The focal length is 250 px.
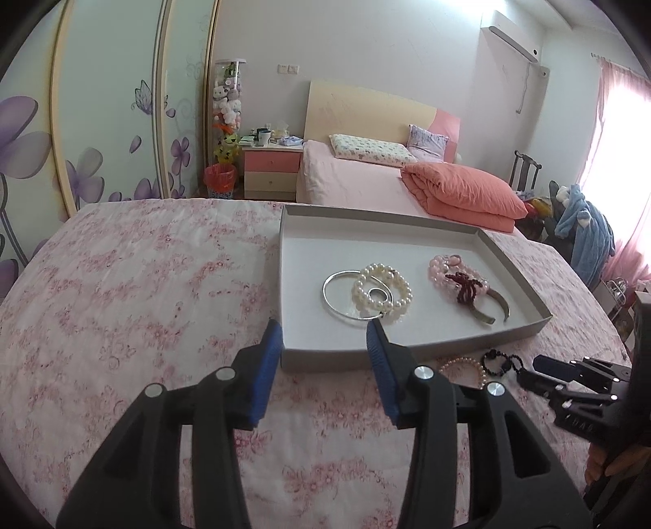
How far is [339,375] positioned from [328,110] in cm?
214.4

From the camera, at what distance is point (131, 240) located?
26.5 centimetres

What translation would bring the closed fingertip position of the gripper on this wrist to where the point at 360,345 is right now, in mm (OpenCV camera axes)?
(31, 33, 75)

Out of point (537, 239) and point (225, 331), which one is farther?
point (537, 239)

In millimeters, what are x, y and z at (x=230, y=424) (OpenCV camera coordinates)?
(-28, 46, 59)

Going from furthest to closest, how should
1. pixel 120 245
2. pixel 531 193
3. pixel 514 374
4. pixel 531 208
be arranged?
1. pixel 531 193
2. pixel 531 208
3. pixel 120 245
4. pixel 514 374

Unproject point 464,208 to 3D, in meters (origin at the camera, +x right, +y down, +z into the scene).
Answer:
(0.732, -0.300, 1.138)

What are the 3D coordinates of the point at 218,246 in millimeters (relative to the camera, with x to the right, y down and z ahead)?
(-129, -23, 283)

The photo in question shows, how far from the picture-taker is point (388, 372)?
0.080 m

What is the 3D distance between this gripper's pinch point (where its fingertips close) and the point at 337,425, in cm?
8.0

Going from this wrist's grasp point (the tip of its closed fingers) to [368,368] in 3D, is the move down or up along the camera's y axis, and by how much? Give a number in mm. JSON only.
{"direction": "down", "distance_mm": 48}

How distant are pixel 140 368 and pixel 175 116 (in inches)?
67.14

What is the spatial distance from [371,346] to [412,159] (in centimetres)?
194.2

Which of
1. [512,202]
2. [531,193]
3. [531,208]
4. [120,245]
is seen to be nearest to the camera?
[120,245]

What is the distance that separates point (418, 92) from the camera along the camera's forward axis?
1795mm

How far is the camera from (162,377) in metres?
0.149

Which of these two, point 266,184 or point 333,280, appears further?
point 266,184

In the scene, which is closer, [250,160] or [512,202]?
[512,202]

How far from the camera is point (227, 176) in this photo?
1717mm

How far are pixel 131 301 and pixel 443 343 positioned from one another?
0.290 metres

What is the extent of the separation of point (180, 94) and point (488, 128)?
9.595 ft

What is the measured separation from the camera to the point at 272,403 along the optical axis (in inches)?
6.14

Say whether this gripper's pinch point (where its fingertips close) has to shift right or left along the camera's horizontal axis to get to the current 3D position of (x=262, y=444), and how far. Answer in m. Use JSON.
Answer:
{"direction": "left", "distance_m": 0.041}

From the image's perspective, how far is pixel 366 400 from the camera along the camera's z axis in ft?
0.547

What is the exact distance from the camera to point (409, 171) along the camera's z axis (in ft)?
4.753

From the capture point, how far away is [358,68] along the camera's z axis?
64.69 inches

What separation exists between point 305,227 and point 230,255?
10.2 centimetres
